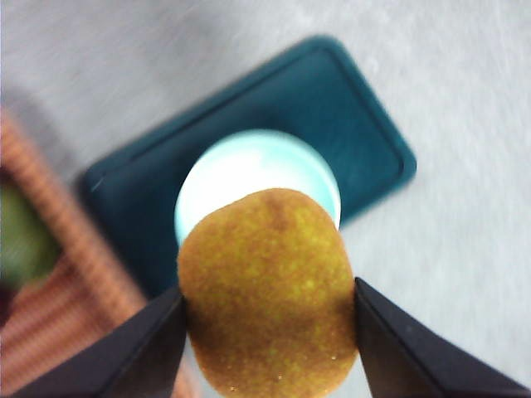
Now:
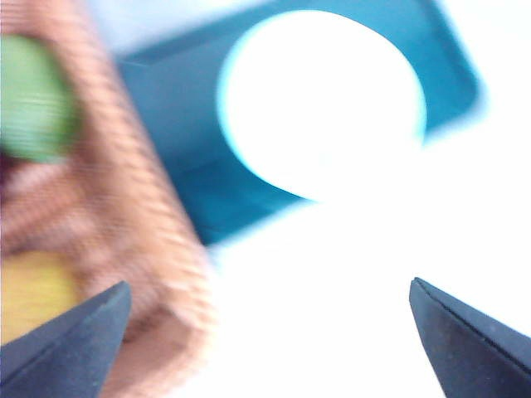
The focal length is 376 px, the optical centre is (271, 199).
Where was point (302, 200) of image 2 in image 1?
hidden
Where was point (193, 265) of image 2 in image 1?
hidden
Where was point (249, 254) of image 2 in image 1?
hidden
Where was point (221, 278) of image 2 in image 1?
hidden
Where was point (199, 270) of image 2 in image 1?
hidden
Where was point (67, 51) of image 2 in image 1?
[38, 192]
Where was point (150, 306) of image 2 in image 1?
hidden
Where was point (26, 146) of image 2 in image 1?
[16, 275]
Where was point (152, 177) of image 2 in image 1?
[120, 294]
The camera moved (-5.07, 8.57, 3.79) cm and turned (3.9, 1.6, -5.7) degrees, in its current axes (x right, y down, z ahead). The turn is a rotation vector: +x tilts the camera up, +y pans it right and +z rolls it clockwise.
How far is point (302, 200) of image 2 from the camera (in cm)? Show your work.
In image 1: hidden, so can't triangulate
Estimated depth ≈ 29.1 cm
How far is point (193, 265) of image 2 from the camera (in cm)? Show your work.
In image 1: hidden, so can't triangulate
Estimated depth ≈ 21.5 cm
